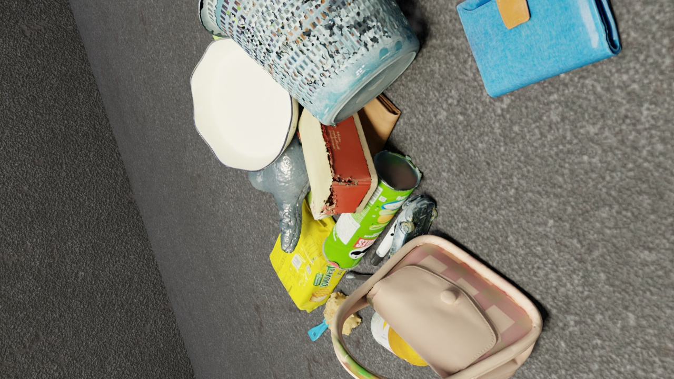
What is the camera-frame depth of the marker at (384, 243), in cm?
75.1
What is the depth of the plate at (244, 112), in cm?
74.9
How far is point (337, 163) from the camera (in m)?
0.628
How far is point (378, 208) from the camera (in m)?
0.695
